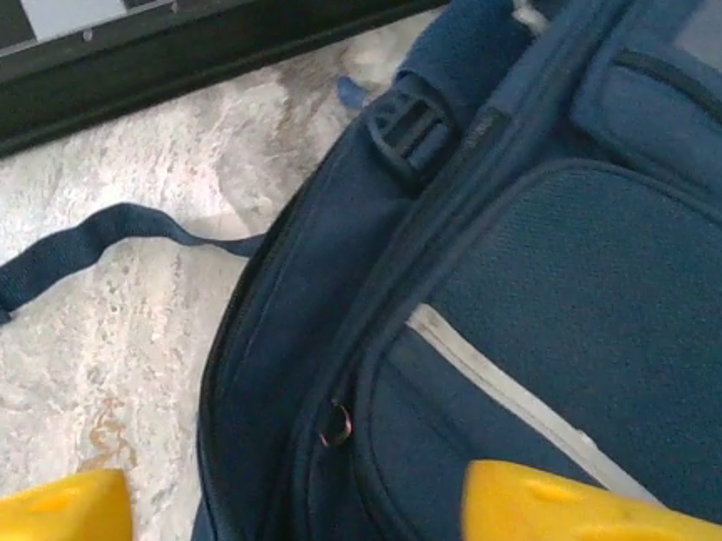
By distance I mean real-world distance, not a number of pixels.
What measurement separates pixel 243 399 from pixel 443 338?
61mm

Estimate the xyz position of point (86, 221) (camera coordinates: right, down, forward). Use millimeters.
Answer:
(-107, -19, 245)

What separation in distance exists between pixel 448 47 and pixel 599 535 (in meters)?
0.228

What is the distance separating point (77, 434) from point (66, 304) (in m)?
0.052

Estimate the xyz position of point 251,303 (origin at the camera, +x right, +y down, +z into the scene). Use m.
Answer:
(-0.033, 0.010, 0.192)

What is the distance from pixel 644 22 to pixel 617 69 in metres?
0.031

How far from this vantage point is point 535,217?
215 mm

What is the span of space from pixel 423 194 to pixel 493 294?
46mm

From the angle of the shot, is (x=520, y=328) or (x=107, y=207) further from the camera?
(x=107, y=207)

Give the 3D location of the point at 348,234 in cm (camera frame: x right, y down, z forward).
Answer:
(-0.4, -1.2, 21.4)

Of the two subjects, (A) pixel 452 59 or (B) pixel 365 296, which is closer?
(B) pixel 365 296

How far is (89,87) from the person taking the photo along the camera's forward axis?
10.74 inches

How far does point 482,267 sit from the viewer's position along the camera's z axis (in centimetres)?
20.5

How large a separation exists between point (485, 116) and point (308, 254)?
87 millimetres

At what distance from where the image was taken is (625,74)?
0.860ft

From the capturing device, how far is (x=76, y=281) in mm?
252

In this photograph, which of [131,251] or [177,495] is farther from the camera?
[131,251]

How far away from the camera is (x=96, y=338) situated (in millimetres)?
242

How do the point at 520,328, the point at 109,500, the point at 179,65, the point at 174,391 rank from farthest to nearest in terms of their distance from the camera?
the point at 179,65
the point at 174,391
the point at 520,328
the point at 109,500

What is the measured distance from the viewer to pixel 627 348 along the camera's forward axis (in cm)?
20.0

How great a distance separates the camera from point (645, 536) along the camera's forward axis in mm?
76

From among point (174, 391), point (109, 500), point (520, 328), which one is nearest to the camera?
point (109, 500)

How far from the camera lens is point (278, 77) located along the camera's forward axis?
0.312 meters
